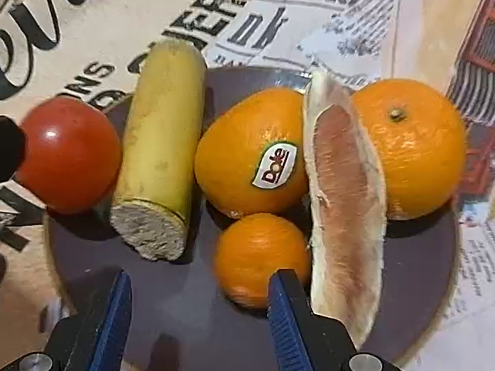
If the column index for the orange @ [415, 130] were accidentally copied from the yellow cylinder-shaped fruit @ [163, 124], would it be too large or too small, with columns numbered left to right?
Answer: too small
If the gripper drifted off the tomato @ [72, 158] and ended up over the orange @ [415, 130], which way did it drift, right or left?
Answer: right
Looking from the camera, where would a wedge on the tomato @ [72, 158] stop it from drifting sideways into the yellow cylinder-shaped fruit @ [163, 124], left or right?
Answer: right
